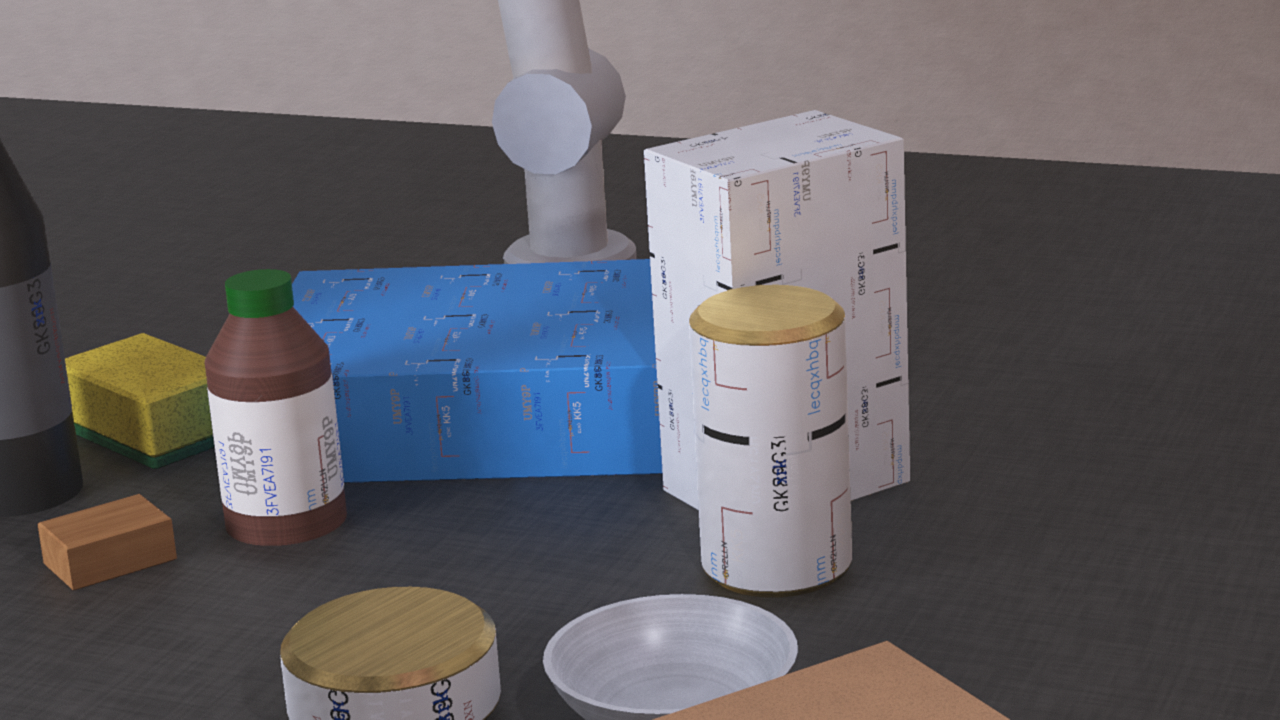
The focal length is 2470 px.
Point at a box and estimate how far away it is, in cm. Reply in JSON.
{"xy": [490, 369], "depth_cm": 117.8}
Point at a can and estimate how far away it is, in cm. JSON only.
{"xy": [772, 439], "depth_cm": 102.9}
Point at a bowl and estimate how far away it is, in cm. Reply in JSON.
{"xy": [665, 655], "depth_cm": 99.5}
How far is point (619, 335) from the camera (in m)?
1.21
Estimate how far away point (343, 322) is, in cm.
125.3
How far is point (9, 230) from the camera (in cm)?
114.5
